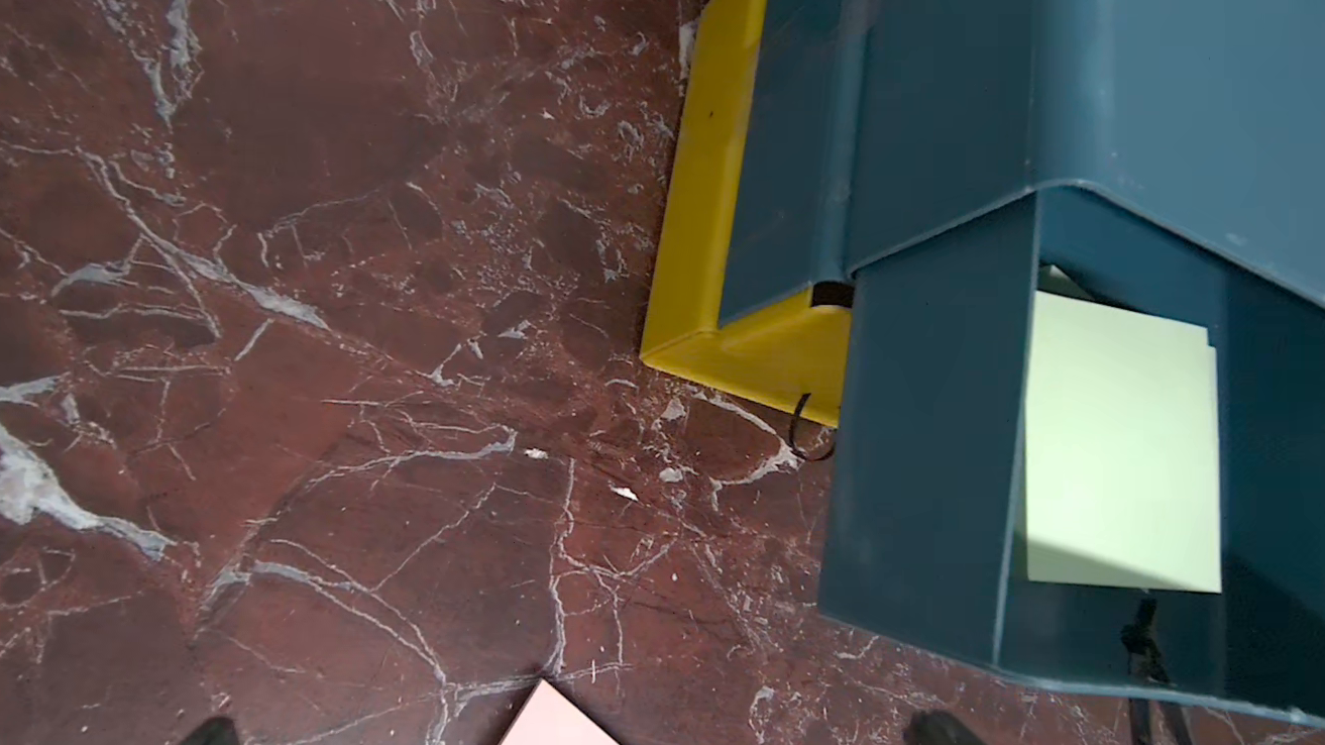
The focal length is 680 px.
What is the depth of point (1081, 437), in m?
0.195
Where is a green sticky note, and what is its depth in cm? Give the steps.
Location: (1119, 405)
Edge pixels: (1121, 586), (1125, 311)
Span in pixels = sqrt((1125 - 1121)^2 + (586 - 311)^2) = 275 px
Physical span: about 7.7 cm
Depth = focal length * physical span / span in pixels = 680 * 7.7 / 275 = 19.0 cm
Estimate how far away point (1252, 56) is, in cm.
18.8
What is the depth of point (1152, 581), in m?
0.198
